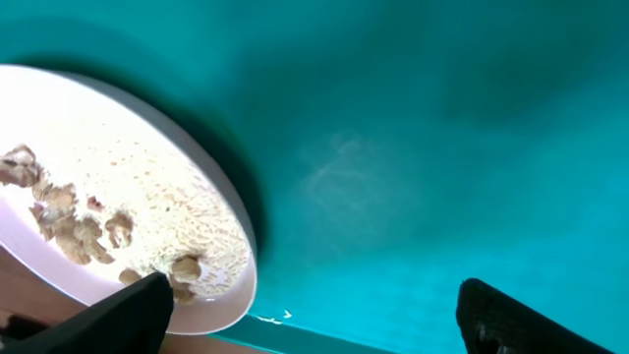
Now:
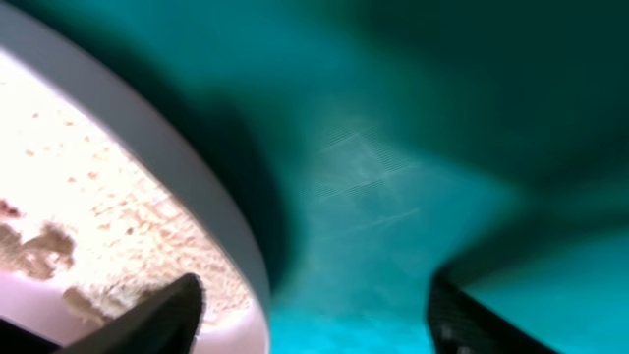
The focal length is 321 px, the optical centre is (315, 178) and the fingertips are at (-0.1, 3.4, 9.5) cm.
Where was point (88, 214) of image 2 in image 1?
[144, 200]
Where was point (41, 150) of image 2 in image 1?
[120, 161]
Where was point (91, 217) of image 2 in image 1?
[145, 202]
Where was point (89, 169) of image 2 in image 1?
[146, 169]
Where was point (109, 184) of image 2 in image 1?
[156, 177]
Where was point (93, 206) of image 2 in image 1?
[147, 194]
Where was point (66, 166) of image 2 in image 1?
[133, 169]
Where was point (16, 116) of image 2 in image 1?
[108, 143]
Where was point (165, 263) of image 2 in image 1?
[190, 231]
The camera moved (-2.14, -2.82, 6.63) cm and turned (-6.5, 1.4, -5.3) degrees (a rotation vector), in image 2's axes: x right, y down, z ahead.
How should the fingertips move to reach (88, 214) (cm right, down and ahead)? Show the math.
In image 1: (144, 200)
Lens distortion: small
Corrected for the turn = (144, 200) rotated by (6.5, -1.4, 5.3) degrees = (134, 147)
Parallax in y = 147 - 214 = -67 px
Pixels from centre = 147 - 178 = -31 px
Depth = (focal length × move down - pixels from centre × move ahead) / parallax = (321 × (-2.82) - (-31) × 6.63) / (-67) = (-905.22 - (-205.53)) / (-67) = -699.69 / (-67) = 10.4 cm
Right of the camera = (x - centre x) × depth / focal length = (88 - 315) × 10.4 / 321 = -7.4 cm
Down from the camera = (y - centre y) × depth / focal length = (214 - 178) × 10.4 / 321 = 1.2 cm
Offset = (right, down, depth) - fingertips = (-7.4, 1.2, 10.4) - (-0.1, 3.4, 9.5) = (-7.3, -2.2, 0.9) cm
Is that point where the fingertips would close? no
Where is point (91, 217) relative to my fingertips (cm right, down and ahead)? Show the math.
In image 1: (145, 202)
Lens distortion: small
Corrected for the turn = (145, 202) rotated by (6.5, -1.4, 5.3) degrees = (135, 149)
Parallax in y = 149 - 217 = -68 px
Pixels from centre = 149 - 178 = -29 px
Depth = (focal length × move down - pixels from centre × move ahead) / parallax = (321 × (-2.82) - (-29) × 6.63) / (-68) = (-905.22 - (-192.27)) / (-68) = -712.95 / (-68) = 10.5 cm
Right of the camera = (x - centre x) × depth / focal length = (91 - 315) × 10.5 / 321 = -7.3 cm
Down from the camera = (y - centre y) × depth / focal length = (217 - 178) × 10.5 / 321 = 1.3 cm
Offset = (right, down, depth) - fingertips = (-7.3, 1.3, 10.5) - (-0.1, 3.4, 9.5) = (-7.2, -2.1, 1.0) cm
Is that point where the fingertips would close? no
